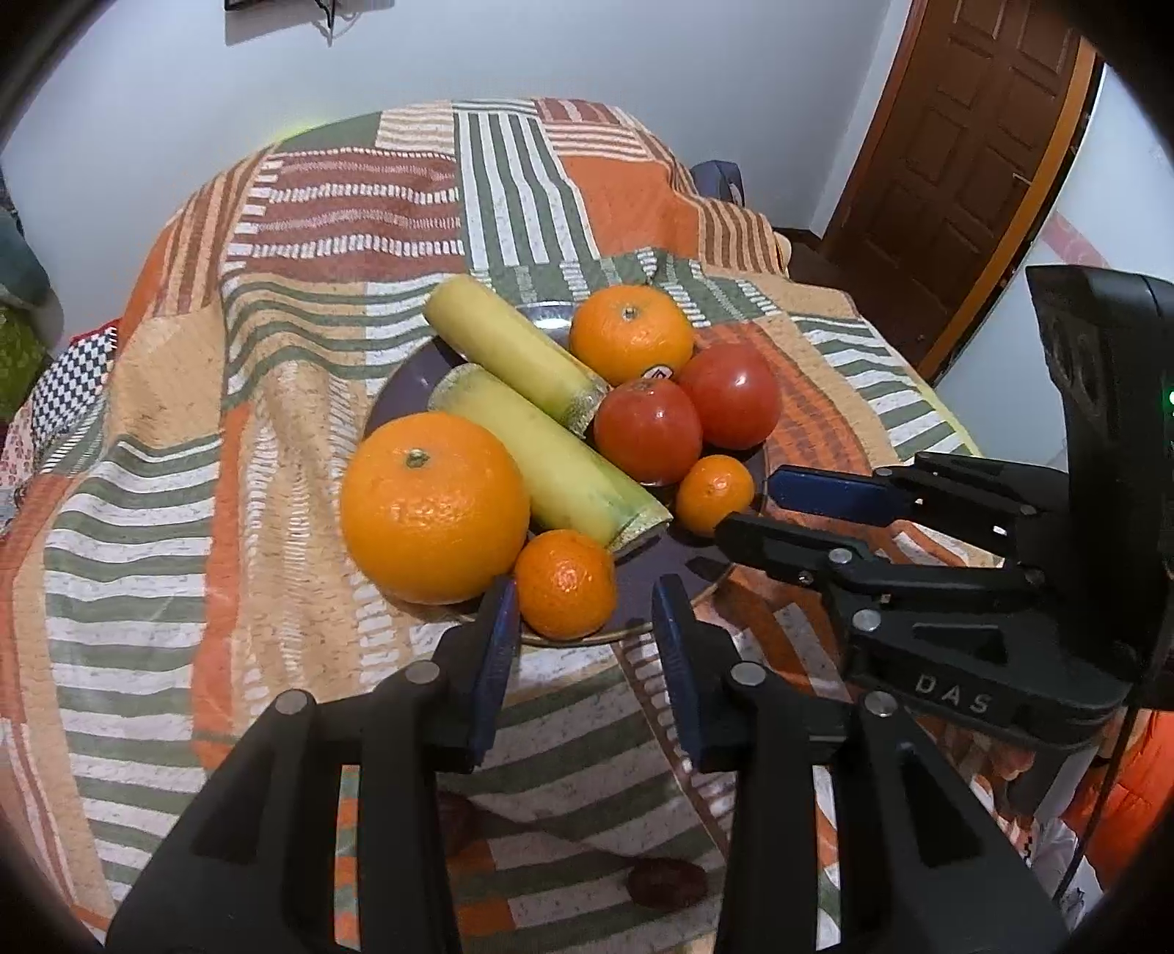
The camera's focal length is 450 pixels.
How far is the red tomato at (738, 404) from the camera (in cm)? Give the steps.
True size ~ 4.8 cm
Opposite edges: (710, 346), (757, 443)
Size in the image = sqrt((757 - 710)**2 + (443 - 346)**2) = 108 px
Depth = focal length * true size / size in the image = 450 * 4.8 / 108 = 20.0 cm
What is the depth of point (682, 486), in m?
0.176
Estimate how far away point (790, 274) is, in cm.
163.5
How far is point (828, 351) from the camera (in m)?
0.292
